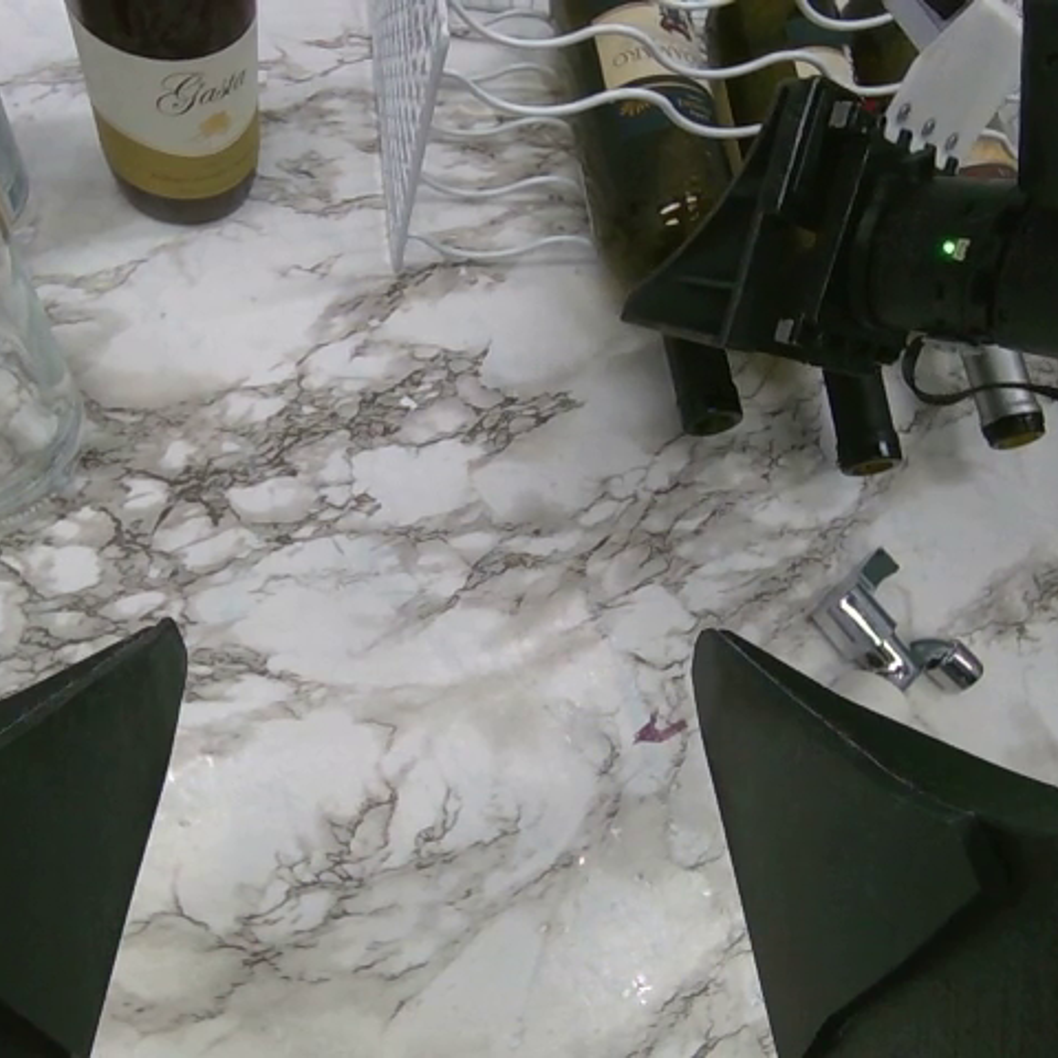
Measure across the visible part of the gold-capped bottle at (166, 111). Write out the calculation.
Physical size: about 6.9 cm
Endpoints: (96, 113), (256, 109)
Size in the image = sqrt((256 - 96)^2 + (113 - 109)^2) = 160 px
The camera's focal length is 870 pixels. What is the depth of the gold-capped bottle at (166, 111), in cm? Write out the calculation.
Depth = focal length * physical size / size in the image = 870 * 6.9 / 160 = 37.5 cm
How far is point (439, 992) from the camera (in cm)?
34.8
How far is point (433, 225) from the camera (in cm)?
46.9
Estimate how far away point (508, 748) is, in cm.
38.7
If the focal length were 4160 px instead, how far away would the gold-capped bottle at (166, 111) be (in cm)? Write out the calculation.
Depth = focal length * physical size / size in the image = 4160 * 6.9 / 160 = 179.4 cm
